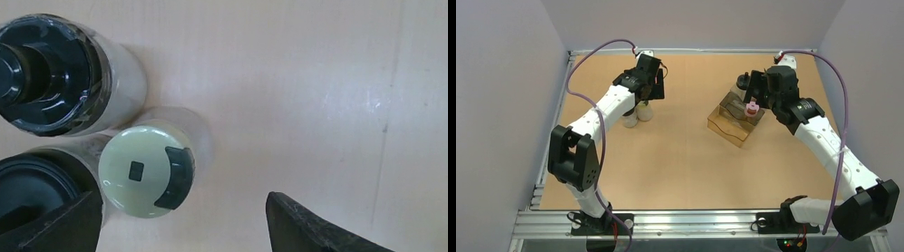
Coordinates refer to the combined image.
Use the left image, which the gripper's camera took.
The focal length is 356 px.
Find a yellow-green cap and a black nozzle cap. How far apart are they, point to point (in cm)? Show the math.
Yellow-green cap: pixel (146, 170), depth ≈ 17.3 cm
Black nozzle cap: pixel (32, 74), depth ≈ 13.8 cm
Offset across the image ≈ 5.6 cm
Depth offset = 17.3 - 13.8 = 3.5 cm
Straight-line distance = √(offset across the image² + depth offset²) = √(5.6² + 3.5²) = 6.6 cm
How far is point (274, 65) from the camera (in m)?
0.26
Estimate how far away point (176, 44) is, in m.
0.27
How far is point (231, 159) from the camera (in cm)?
27.7
